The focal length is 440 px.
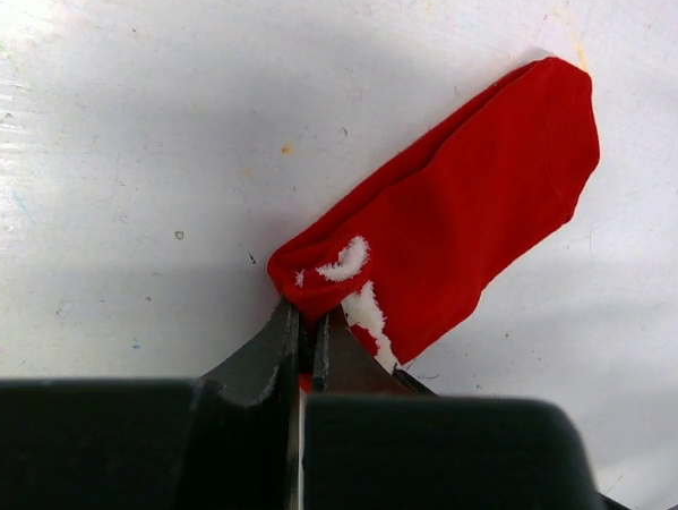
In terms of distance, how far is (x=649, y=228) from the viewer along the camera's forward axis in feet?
0.869

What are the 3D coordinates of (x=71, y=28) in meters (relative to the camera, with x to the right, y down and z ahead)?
(-0.067, -0.056, 0.108)

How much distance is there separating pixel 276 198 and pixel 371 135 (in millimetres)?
41

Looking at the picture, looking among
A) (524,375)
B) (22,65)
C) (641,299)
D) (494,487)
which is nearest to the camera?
(494,487)

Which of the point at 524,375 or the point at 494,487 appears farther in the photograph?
the point at 524,375

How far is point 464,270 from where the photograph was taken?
18.6cm

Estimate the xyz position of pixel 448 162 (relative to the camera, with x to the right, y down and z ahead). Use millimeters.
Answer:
(42, -35, 170)

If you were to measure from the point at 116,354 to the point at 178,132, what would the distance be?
0.242ft

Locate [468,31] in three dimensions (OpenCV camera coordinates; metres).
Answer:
(0.047, -0.082, 0.161)

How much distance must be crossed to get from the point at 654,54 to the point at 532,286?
125mm

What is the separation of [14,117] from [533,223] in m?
0.199

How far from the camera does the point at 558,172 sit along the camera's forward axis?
0.664 ft

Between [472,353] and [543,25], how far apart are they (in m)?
0.151

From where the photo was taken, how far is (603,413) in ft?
1.063

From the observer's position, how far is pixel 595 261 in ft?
0.821

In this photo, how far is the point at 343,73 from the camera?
0.145 meters

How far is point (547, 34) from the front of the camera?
0.178 meters

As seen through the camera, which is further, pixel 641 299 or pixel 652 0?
pixel 641 299

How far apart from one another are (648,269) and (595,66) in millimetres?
150

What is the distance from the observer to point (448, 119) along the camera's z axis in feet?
0.555

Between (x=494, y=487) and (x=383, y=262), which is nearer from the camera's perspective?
(x=494, y=487)

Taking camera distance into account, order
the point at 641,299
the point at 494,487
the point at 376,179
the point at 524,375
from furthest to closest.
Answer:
the point at 641,299
the point at 524,375
the point at 376,179
the point at 494,487

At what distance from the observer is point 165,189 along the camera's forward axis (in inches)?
5.18
